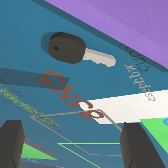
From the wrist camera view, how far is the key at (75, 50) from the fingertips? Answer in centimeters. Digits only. 4.8
